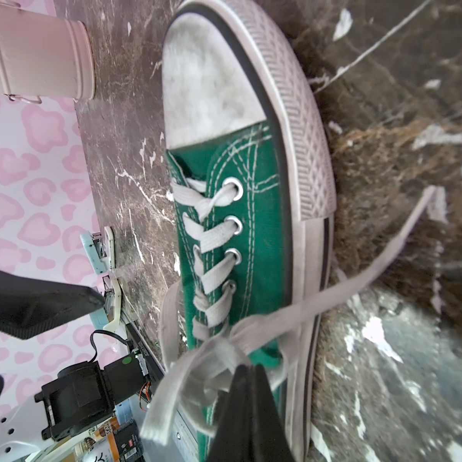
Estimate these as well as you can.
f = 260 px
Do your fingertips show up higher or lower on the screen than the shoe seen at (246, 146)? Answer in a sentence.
The fingertips are lower in the picture.
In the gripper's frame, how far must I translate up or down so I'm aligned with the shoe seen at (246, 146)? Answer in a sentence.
The up/down offset of the shoe seen at (246, 146) from the tool axis, in the gripper's frame, is 2.8 inches up.
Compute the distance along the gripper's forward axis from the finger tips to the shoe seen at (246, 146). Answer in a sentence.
The gripper's remaining advance to be level with the shoe seen at (246, 146) is 1.6 inches.
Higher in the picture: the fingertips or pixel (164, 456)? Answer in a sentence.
In the picture, the fingertips appear higher than pixel (164, 456).
